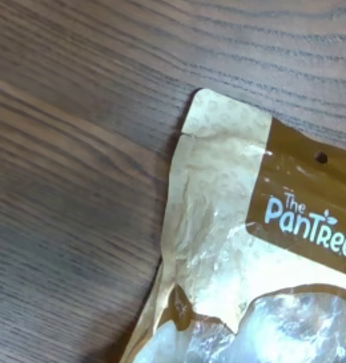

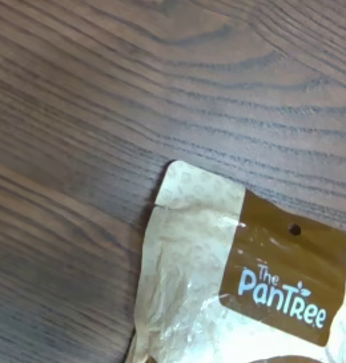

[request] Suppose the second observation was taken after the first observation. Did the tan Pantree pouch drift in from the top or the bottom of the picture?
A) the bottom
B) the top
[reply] B) the top
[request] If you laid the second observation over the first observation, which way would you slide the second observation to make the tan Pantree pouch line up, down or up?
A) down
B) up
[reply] B) up
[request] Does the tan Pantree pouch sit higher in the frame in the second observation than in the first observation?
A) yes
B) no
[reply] B) no
